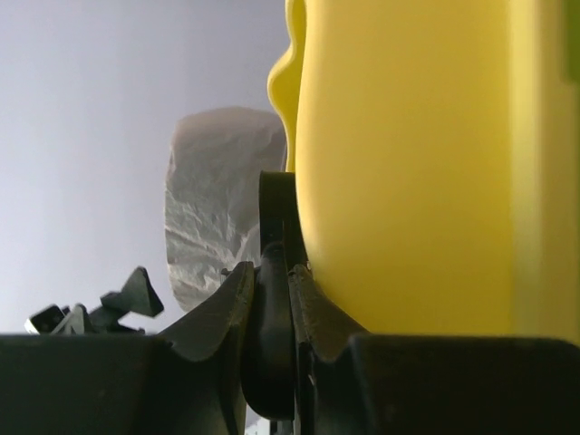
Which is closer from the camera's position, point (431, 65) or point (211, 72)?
point (431, 65)

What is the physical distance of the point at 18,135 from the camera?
820 mm

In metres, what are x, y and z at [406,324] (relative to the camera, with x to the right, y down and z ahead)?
(0.034, 0.032, 0.117)

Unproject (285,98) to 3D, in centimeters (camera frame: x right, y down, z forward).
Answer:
(-0.4, -10.3, 33.9)

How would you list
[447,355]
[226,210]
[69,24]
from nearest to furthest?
[447,355] → [226,210] → [69,24]

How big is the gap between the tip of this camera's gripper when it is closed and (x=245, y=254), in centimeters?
21.2

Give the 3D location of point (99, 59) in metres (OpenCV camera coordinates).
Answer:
(-0.398, -0.330, 0.803)

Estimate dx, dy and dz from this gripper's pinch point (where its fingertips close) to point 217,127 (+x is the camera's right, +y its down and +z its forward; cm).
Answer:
(-6.9, -11.6, 26.7)

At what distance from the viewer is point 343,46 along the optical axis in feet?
0.401

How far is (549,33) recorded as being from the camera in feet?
0.339

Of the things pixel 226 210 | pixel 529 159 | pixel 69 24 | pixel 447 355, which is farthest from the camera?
pixel 69 24

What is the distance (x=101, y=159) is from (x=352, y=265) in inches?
33.26

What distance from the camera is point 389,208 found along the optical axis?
11.8 cm

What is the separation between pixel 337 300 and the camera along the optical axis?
12.1 cm

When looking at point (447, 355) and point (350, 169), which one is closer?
point (447, 355)

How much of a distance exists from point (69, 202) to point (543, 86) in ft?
3.042

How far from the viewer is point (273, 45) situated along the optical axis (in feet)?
2.671

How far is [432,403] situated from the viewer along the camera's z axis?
31 mm

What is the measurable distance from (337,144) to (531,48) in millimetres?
57

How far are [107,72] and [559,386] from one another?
3.054 ft

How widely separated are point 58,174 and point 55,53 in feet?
0.821

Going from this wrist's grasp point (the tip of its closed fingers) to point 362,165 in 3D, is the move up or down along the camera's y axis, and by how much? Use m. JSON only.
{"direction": "up", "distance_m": 0.036}

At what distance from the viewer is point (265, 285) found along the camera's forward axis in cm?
12.8

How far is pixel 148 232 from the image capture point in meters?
0.865

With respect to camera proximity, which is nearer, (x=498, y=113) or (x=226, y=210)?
(x=498, y=113)

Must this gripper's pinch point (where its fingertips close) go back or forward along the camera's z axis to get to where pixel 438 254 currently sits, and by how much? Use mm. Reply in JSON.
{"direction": "back", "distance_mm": 34}
